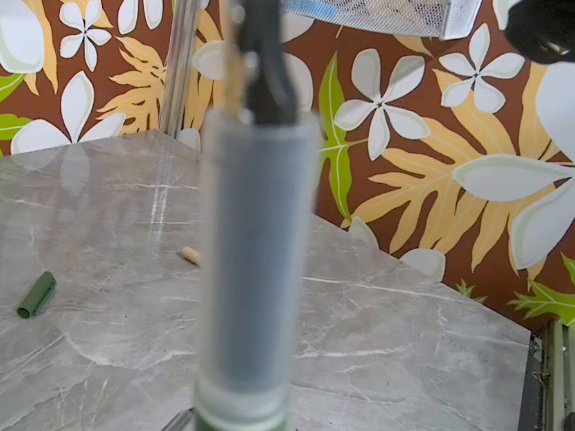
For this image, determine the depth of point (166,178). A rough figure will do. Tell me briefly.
Around 27 inches.
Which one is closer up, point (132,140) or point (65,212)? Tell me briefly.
Going with point (65,212).
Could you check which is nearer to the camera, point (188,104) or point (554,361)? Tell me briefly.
Should be point (554,361).
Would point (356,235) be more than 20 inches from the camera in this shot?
yes
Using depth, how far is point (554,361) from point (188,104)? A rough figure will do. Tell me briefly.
About 28 inches apart.
